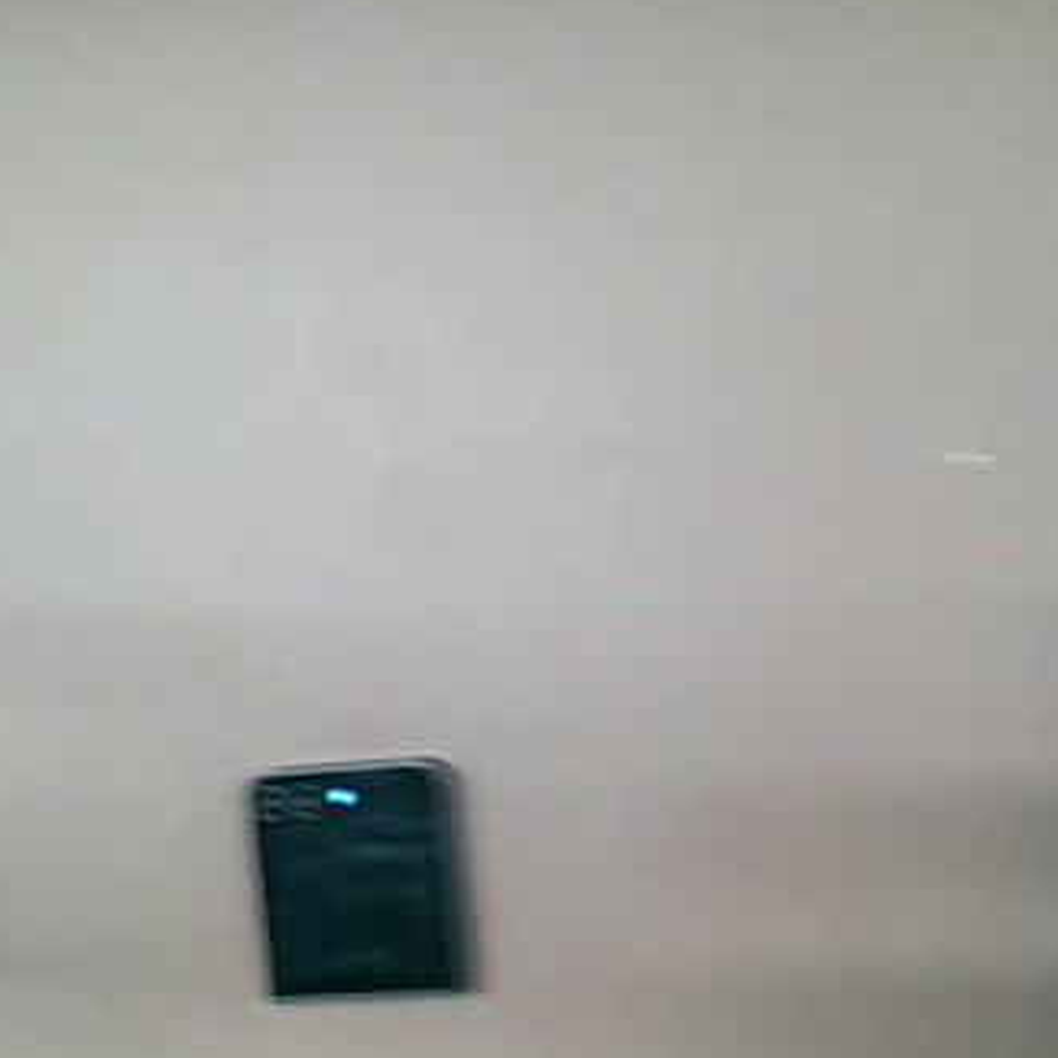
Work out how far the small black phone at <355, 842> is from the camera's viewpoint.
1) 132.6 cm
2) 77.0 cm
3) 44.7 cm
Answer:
3
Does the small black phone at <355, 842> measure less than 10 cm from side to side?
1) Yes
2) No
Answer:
1
